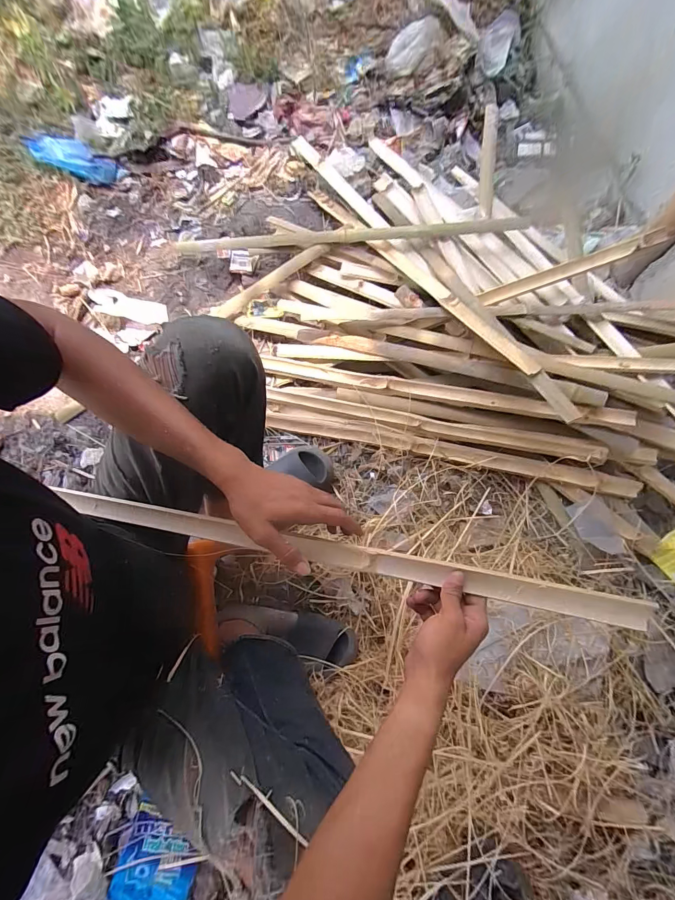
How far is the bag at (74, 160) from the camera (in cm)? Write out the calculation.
Endpoints: (24, 137), (122, 178)
True size ≈ 31.0 cm
Apparent size = √((122 − 24)² + (178 − 137)²) = 106 px
Focal length ≈ 350 px
Depth = focal length × true size / apparent size = 350 × 31.0 / 106 = 102.4 cm
